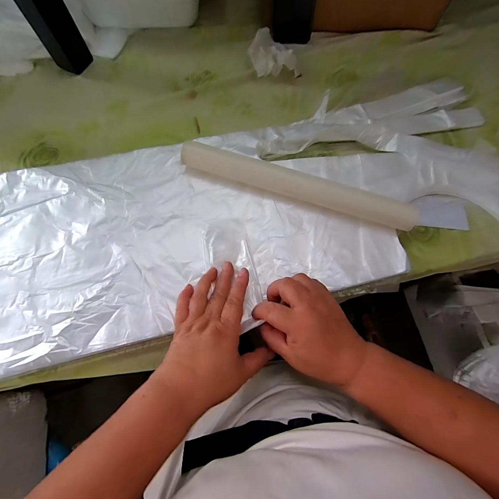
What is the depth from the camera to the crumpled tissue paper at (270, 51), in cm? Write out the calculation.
Opposite edges: (247, 53), (294, 53)
Physical size parallel to the image plane ≈ 9.4 cm
Apparent size = 294 − 247 = 47 px
Focal length ≈ 250 px
Depth = focal length × physical size ÷ apparent size = 250 × 9.4 ÷ 47 = 50.0 cm
